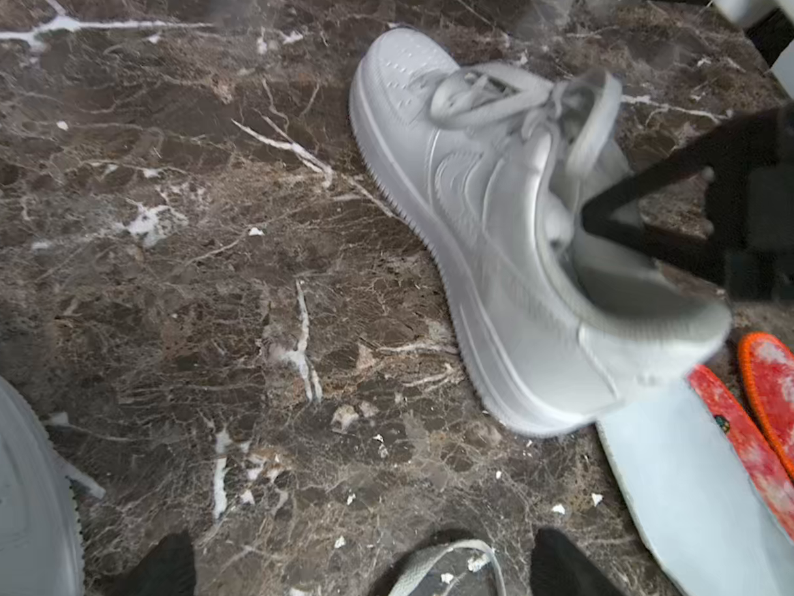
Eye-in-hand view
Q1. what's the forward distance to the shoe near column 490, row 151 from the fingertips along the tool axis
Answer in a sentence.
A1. Along the tool axis, the shoe near column 490, row 151 sits beyond the tool tip by 17.2 centimeters.

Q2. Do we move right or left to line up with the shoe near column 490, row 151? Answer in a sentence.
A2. To line up with the shoe near column 490, row 151, the gripper must shift right.

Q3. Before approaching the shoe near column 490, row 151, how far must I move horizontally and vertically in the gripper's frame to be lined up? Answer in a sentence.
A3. In gripper coordinates, pointing the fingers straight at the shoe near column 490, row 151 calls for a shift of 6.9 centimeters to the right and 5.0 centimeters up.

